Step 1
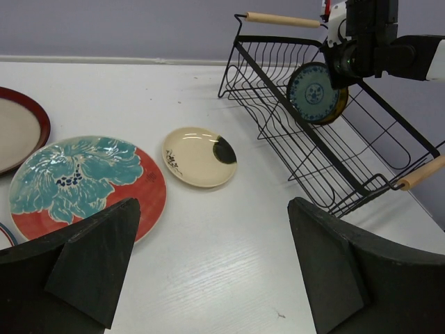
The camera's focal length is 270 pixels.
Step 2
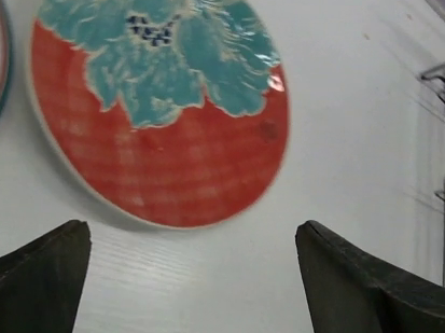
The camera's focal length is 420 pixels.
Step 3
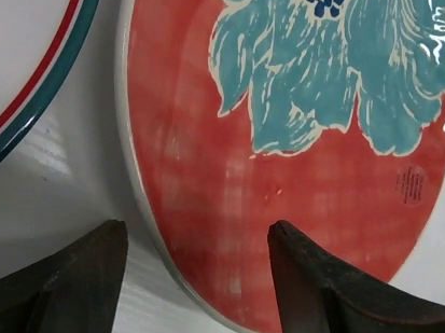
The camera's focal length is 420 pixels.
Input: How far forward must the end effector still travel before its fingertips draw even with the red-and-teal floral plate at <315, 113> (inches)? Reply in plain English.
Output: The forward distance from the fingertips along the approach axis to the red-and-teal floral plate at <315, 113> is 2.5 inches.
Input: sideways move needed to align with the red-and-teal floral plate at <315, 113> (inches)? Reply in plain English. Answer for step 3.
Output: Seen from the wrist camera, the red-and-teal floral plate at <315, 113> is offset from the fingertips by 2.1 inches to the right.
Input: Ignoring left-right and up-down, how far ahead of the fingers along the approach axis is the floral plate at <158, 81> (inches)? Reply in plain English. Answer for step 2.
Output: The gripper's remaining advance to be level with the floral plate at <158, 81> is 6.8 inches.
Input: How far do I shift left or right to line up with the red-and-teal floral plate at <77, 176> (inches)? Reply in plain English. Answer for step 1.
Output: Lining my fingers up with the red-and-teal floral plate at <77, 176> takes a sideways move of 8.8 inches to the left.
